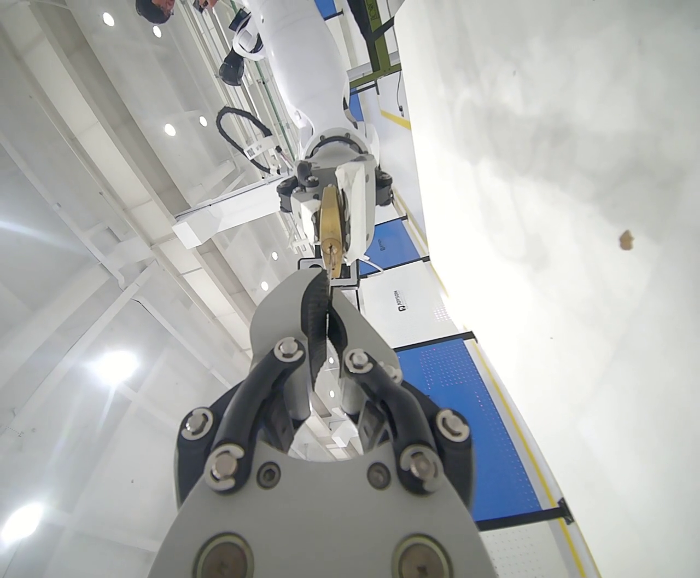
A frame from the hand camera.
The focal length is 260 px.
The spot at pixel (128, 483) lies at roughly 231 cm from the camera.
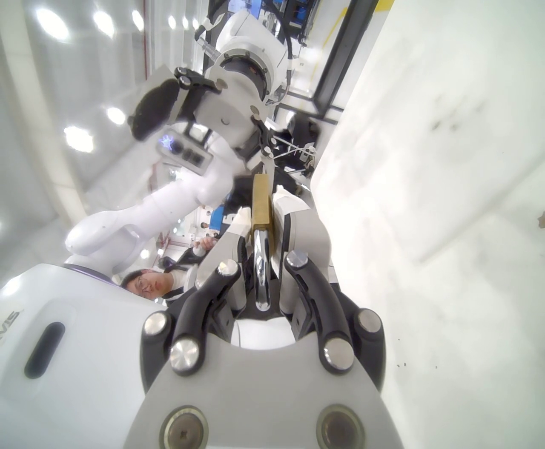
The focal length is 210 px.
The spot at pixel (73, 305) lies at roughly 28 cm from the camera.
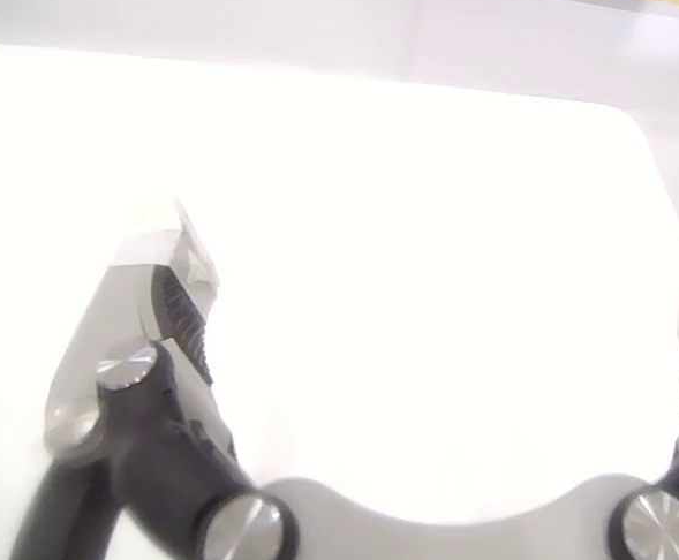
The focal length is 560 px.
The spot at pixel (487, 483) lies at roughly 27 cm from the camera.
